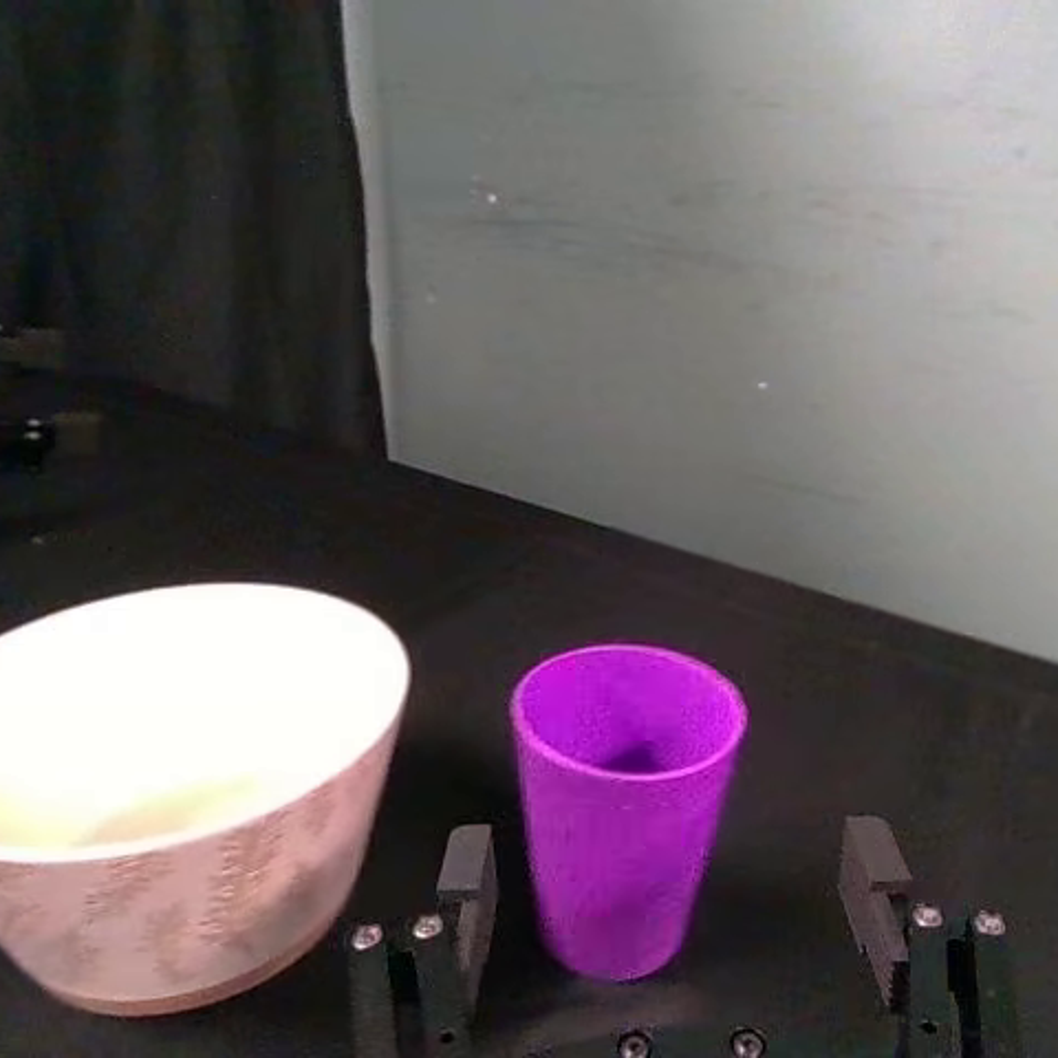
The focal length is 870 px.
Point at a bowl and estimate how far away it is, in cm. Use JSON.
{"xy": [150, 772], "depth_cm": 29.3}
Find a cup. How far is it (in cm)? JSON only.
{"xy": [627, 805], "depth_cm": 22.0}
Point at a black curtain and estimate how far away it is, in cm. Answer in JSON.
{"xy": [128, 199], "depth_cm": 83.8}
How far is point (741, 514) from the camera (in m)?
0.85
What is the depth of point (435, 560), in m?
0.51
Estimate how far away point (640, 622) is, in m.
0.45
